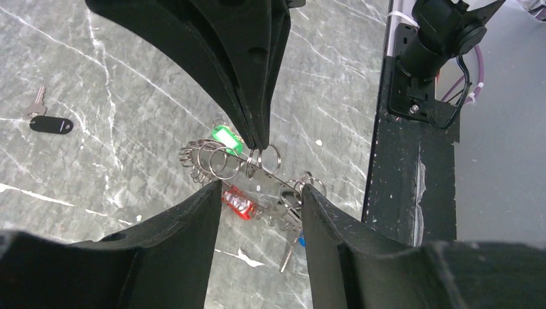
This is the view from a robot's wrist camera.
Along the direction of approach, how far does the dark-tagged key located at x=44, y=123 lie ahead of the tips (inches)?
Answer:
6.6 inches
Identify whether the green-tagged key located at x=222, y=129 is left or right of the gripper in the image.
Answer:
Left
Robot self-check: advance 4 inches in gripper direction; still short of the green-tagged key located at x=222, y=129?
Answer:
Yes
How far laterally do the gripper fingers have to travel to be aligned with the dark-tagged key located at x=44, y=123 (inches)?
Answer:
11.2 inches to the left
